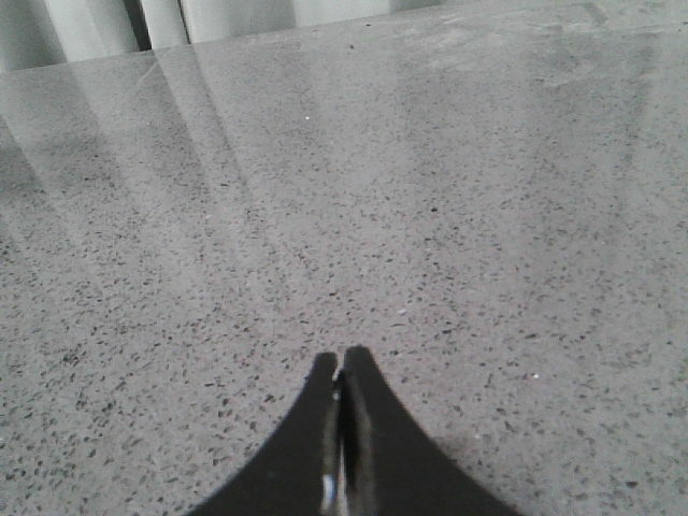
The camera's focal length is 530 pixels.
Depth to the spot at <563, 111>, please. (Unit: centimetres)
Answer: roughly 32.4 cm
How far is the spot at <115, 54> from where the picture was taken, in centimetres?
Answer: roughly 60.9 cm
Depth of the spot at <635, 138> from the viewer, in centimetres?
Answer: roughly 28.4 cm
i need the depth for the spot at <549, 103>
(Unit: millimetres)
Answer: roughly 336 mm
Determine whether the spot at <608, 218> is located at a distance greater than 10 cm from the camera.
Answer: yes
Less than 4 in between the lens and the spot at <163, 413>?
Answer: no
